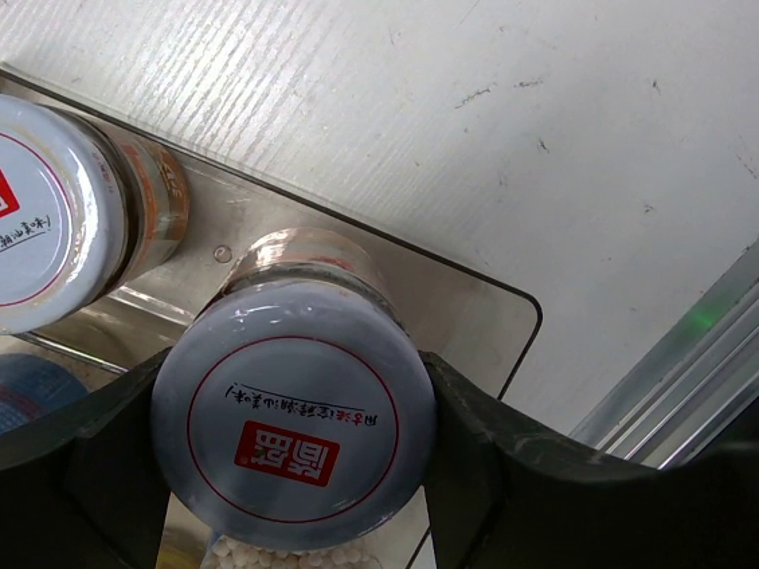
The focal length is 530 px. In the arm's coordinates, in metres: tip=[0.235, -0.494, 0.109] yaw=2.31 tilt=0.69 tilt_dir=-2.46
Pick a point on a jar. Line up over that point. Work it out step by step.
Jar: pixel (38, 207)
Where the gripper would land: (300, 362)
Error right in the image ≈ -0.066 m
Error up in the image ≈ 0.044 m
Image right, in the arm's axes = (cos(yaw), sin(yaw)) = (cos(2.31), sin(2.31)) = (-0.674, 0.739)
Image up, in the arm's axes = (-sin(yaw), cos(yaw)) = (-0.739, -0.674)
Move = error right × image right + error up × image up = -0.066 × (-0.674, 0.739) + 0.044 × (-0.739, -0.674) = (0.012, -0.078) m
Goal = tip + move = (0.235, -0.494) + (0.012, -0.078) = (0.247, -0.572) m
Length of the move = √(0.012² + (-0.078)²) = 0.079 m
Lined up before the move (within 0.02 m)? 0.079 ≥ 0.02, so no
